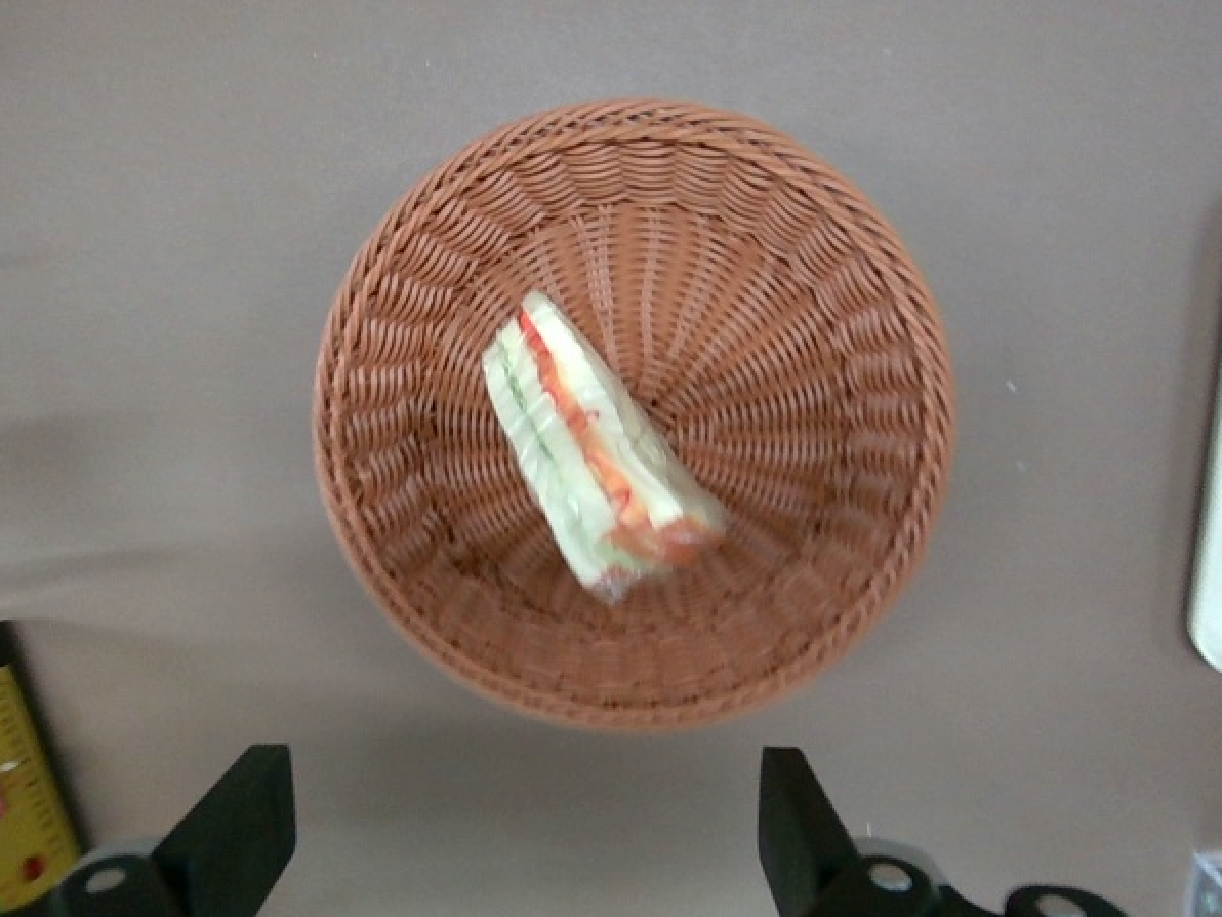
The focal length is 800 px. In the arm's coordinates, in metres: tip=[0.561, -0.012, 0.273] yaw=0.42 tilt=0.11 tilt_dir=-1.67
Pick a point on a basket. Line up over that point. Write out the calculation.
Basket: at (757, 306)
Where the gripper would land: (578, 542)
Error right in the picture: about 0.081 m
Error up in the picture: about 0.084 m
Picture right, in the arm's axes = (cos(yaw), sin(yaw)) = (cos(0.42), sin(0.42)) = (0.913, 0.408)
Picture up, in the arm's axes = (-sin(yaw), cos(yaw)) = (-0.408, 0.913)
Move = error right * picture right + error up * picture up = 0.081 * (0.913, 0.408) + 0.084 * (-0.408, 0.913) = (0.040, 0.110) m
Target = tip + move = (0.561, -0.012) + (0.040, 0.110) = (0.601, 0.098) m
Distance to move = sqrt(0.040^2 + 0.110^2) = 0.117 m
Lined up before moving (within 0.02 m)? 0.117 >= 0.02, so no
